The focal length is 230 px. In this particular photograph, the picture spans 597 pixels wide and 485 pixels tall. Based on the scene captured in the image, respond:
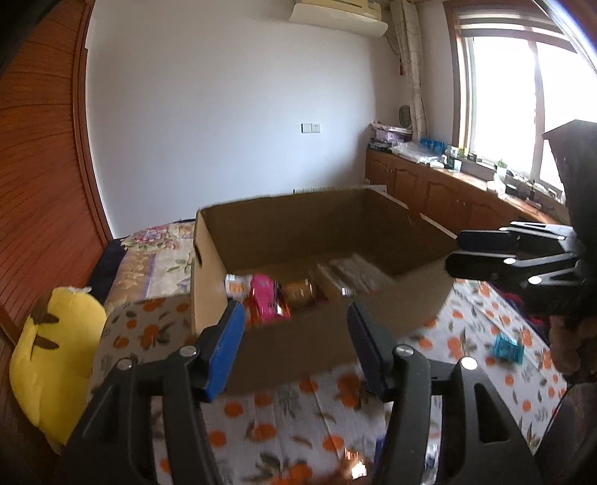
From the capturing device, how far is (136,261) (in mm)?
782

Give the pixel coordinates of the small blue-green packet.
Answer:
[506, 349]

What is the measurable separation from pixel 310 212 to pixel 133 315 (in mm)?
349

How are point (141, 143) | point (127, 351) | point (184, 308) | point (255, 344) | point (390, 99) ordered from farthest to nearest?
point (390, 99), point (141, 143), point (184, 308), point (127, 351), point (255, 344)

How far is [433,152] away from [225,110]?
1728 millimetres

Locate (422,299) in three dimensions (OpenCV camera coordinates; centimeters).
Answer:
(14.1, 5.8, 22.5)

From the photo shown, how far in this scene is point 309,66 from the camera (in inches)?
59.55

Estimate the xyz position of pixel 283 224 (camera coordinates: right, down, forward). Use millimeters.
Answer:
(-23, -39, 383)

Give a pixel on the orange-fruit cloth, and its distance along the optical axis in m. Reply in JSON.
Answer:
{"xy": [269, 440], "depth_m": 0.163}

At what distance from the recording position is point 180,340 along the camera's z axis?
265mm

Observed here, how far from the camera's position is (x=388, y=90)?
1.790m

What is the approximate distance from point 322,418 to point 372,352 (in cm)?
17.0

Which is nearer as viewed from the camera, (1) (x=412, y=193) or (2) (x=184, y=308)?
(2) (x=184, y=308)

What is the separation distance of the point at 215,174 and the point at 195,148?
0.955 feet

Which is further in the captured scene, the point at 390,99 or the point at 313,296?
the point at 390,99

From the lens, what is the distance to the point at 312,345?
0.602 ft

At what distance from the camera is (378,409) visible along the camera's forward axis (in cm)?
18.8

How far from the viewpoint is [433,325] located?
0.277 meters

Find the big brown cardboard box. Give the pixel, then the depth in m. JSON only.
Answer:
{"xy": [284, 358], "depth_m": 0.181}

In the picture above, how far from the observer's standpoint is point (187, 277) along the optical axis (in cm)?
77.8
